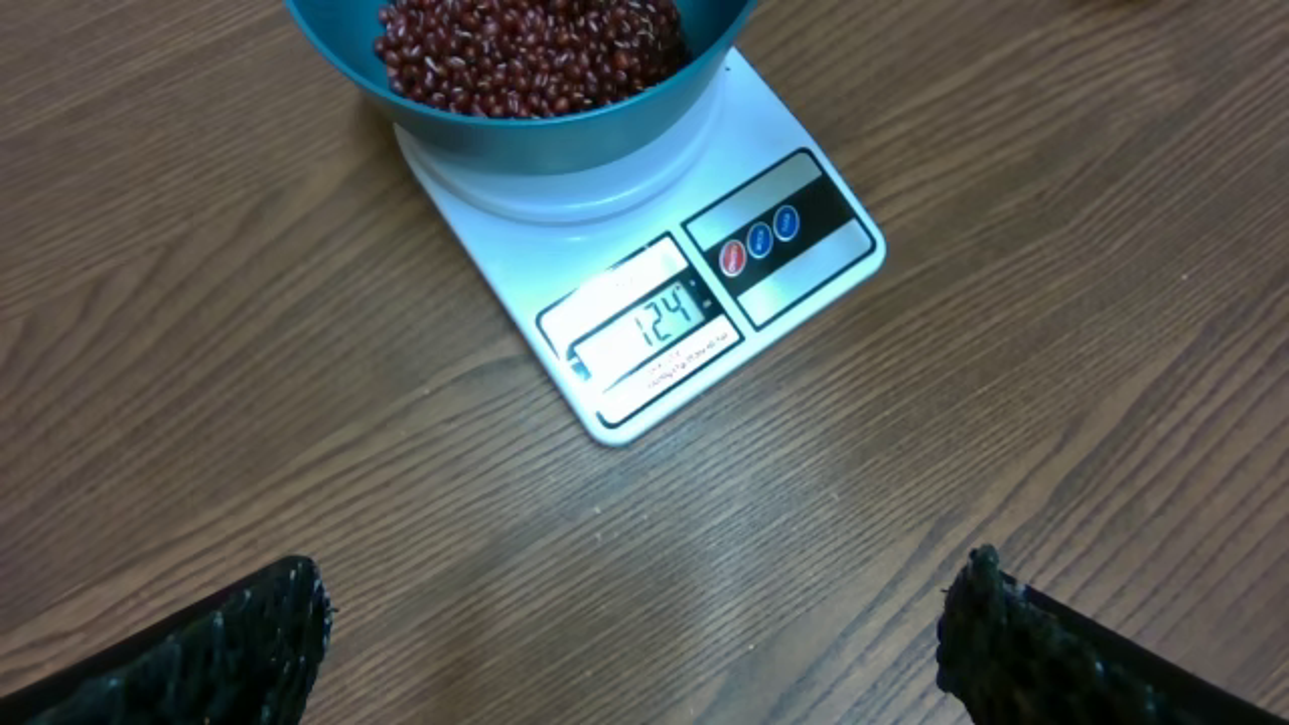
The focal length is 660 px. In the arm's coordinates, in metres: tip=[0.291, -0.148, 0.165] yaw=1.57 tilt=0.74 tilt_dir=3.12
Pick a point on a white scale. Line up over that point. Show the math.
White scale: pixel (659, 258)
Going straight down, the gripper lands at: (635, 568)
Error right in the picture ≈ 0.009 m
Error up in the picture ≈ 0.123 m
Picture right, in the arm's axes = (cos(yaw), sin(yaw)) = (cos(1.57), sin(1.57)) = (0.001, 1.000)
Picture up, in the arm's axes = (-sin(yaw), cos(yaw)) = (-1.000, 0.001)
Move = error right · picture right + error up · picture up = 0.009 · (0.001, 1.000) + 0.123 · (-1.000, 0.001) = (-0.123, 0.009) m
Target = tip + move = (0.291, -0.148) + (-0.123, 0.009) = (0.168, -0.139) m
Distance to move = √((-0.123)² + 0.009²) = 0.123 m
Lined up before the move (within 0.02 m)? 0.123 ≥ 0.02, so no
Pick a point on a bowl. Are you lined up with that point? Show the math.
Bowl: pixel (575, 141)
Going straight down, the gripper lands at: (635, 568)
Error right in the picture ≈ -0.021 m
Error up in the picture ≈ 0.135 m
Picture right, in the arm's axes = (cos(yaw), sin(yaw)) = (cos(1.57), sin(1.57)) = (0.001, 1.000)
Picture up, in the arm's axes = (-sin(yaw), cos(yaw)) = (-1.000, 0.001)
Move = error right · picture right + error up · picture up = -0.021 · (0.001, 1.000) + 0.135 · (-1.000, 0.001) = (-0.135, -0.021) m
Target = tip + move = (0.291, -0.148) + (-0.135, -0.021) = (0.156, -0.169) m
Distance to move = √((-0.135)² + (-0.021)²) = 0.137 m
Lined up (within 0.02 m)? 0.137 ≥ 0.02, so no
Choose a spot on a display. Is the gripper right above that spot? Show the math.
Display: pixel (659, 321)
Going straight down, the gripper lands at: (635, 568)
Error right in the picture ≈ 0.009 m
Error up in the picture ≈ 0.097 m
Picture right, in the arm's axes = (cos(yaw), sin(yaw)) = (cos(1.57), sin(1.57)) = (0.001, 1.000)
Picture up, in the arm's axes = (-sin(yaw), cos(yaw)) = (-1.000, 0.001)
Move = error right · picture right + error up · picture up = 0.009 · (0.001, 1.000) + 0.097 · (-1.000, 0.001) = (-0.097, 0.009) m
Target = tip + move = (0.291, -0.148) + (-0.097, 0.009) = (0.194, -0.139) m
Distance to move = √((-0.097)² + 0.009²) = 0.097 m
Lined up (within 0.02 m)? 0.097 ≥ 0.02, so no
